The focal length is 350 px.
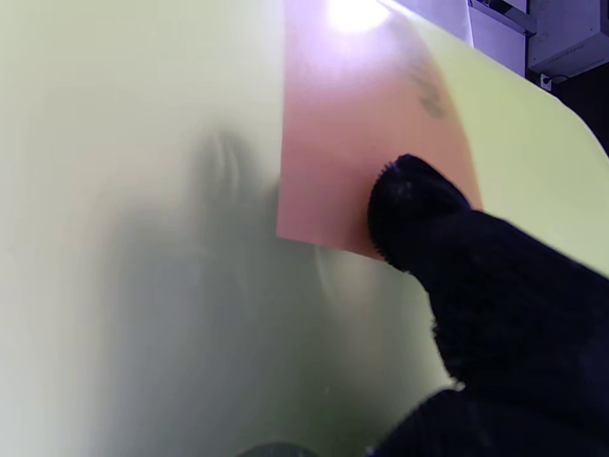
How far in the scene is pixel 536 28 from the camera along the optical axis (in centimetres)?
190.4

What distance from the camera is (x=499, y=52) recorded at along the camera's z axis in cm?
188.0

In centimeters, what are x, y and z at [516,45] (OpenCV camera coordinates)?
(120.2, -103.5, 193.3)

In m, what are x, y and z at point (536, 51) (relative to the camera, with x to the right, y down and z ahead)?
(1.296, -0.990, 1.903)

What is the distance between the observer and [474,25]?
1.841 metres

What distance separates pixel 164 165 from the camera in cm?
10.0

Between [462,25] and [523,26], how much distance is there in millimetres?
1274

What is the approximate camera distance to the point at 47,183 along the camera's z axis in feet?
0.288

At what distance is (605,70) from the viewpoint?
1.968 m

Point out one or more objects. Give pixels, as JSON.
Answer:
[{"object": "receipt", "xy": [357, 145]}]

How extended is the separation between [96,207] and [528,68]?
247.3cm

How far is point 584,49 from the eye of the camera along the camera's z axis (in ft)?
5.681

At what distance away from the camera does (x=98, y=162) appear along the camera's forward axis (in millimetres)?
93
